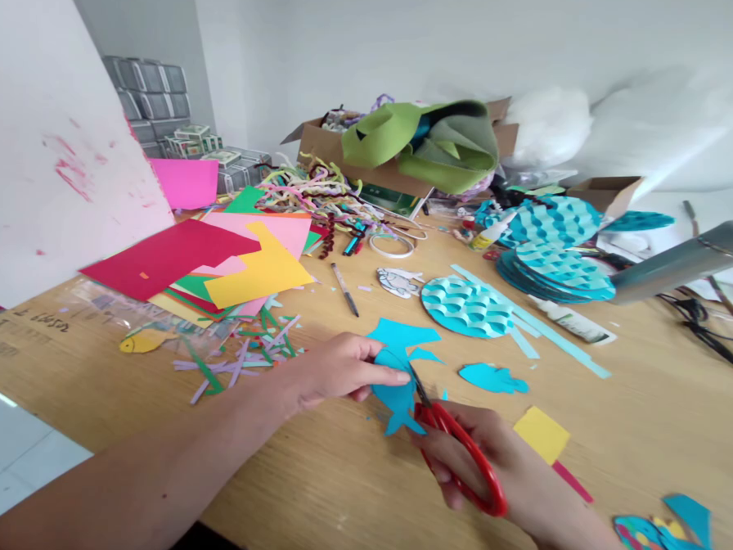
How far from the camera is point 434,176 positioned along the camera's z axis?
0.41 metres

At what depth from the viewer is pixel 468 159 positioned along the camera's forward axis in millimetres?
427

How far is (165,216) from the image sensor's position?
37.3 cm

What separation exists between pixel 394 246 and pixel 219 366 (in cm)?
40.8

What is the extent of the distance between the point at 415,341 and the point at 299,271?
0.686 feet

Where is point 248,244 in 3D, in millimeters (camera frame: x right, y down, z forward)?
(-204, -70, 408)

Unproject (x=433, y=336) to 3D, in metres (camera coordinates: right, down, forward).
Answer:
(0.086, 0.113, 0.387)

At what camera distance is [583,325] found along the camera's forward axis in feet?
1.52

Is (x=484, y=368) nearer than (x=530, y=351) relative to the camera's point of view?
Yes

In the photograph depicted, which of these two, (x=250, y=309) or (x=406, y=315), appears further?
(x=406, y=315)

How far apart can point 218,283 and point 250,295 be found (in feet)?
0.18

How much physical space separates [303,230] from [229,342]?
28.8 cm

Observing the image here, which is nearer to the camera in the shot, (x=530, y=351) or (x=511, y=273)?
(x=530, y=351)

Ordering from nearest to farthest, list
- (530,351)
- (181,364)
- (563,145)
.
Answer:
(181,364) < (530,351) < (563,145)

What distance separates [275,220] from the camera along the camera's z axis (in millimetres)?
469

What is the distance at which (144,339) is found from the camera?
25.8cm

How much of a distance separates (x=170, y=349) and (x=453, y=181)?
47.8 cm

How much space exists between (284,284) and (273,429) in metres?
0.23

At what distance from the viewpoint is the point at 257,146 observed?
1192mm

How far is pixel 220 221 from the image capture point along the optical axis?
435 mm

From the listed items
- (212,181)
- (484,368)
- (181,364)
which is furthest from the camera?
(212,181)

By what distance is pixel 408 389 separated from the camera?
0.24 meters

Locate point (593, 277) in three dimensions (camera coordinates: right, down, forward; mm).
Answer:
(363, 4, 518)
